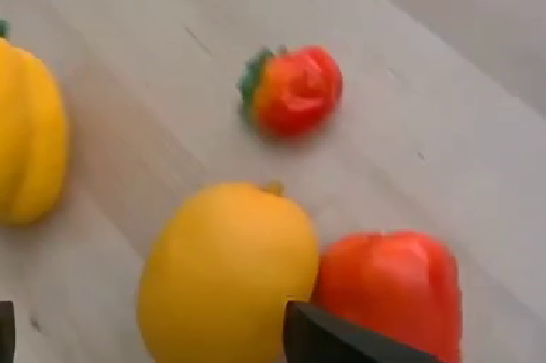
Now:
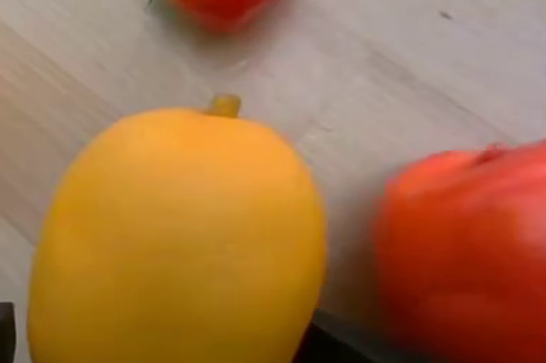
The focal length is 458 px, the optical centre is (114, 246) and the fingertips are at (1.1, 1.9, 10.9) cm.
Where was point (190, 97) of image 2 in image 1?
[255, 173]
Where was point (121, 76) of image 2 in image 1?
[214, 151]
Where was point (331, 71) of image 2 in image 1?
[346, 175]
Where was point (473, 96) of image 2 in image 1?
[426, 204]
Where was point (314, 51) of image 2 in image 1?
[338, 162]
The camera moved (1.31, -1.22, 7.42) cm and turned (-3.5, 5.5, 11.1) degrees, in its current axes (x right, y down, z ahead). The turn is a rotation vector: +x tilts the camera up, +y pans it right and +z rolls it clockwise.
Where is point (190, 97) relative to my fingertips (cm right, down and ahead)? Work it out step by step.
Match in image 1: (255, 173)
Lens distortion: small
With the camera's turn undone = (255, 173) rotated by (3.5, -5.5, -11.1) degrees = (191, 125)
Parallax in y = 125 - 97 = 28 px
Pixels from centre = 125 - 246 = -121 px
Depth = (focal length * move down - pixels from centre * move ahead) / parallax = (458 * (-1.22) - (-121) * 7.42) / 28 = (-558.76 - (-897.82)) / 28 = 339.06 / 28 = 12.1 cm
Right of the camera = (x - centre x) * depth / focal length = (190 - 114) * 12.1 / 458 = 2.0 cm
Down from the camera = (y - centre y) * depth / focal length = (97 - 246) * 12.1 / 458 = -3.9 cm
Offset = (right, down, depth) - fingertips = (2.0, -3.9, 12.1) - (1.1, 1.9, 10.9) = (0.9, -5.8, 1.2) cm
Between the fingers? no
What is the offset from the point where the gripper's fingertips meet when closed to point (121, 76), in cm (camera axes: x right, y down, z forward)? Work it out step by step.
Match in image 1: (214, 151)
Lens distortion: small
With the camera's turn undone = (214, 151) rotated by (3.5, -5.5, -11.1) degrees = (147, 110)
Parallax in y = 110 - 76 = 34 px
Pixels from centre = 110 - 246 = -136 px
Depth = (focal length * move down - pixels from centre * move ahead) / parallax = (458 * (-1.22) - (-136) * 7.42) / 34 = (-558.76 - (-1009.12)) / 34 = 450.36 / 34 = 13.2 cm
Right of the camera = (x - centre x) * depth / focal length = (121 - 114) * 13.2 / 458 = 0.2 cm
Down from the camera = (y - centre y) * depth / focal length = (76 - 246) * 13.2 / 458 = -4.9 cm
Offset = (right, down, depth) - fingertips = (0.2, -4.9, 13.2) - (1.1, 1.9, 10.9) = (-0.9, -6.8, 2.3) cm
Between the fingers? no
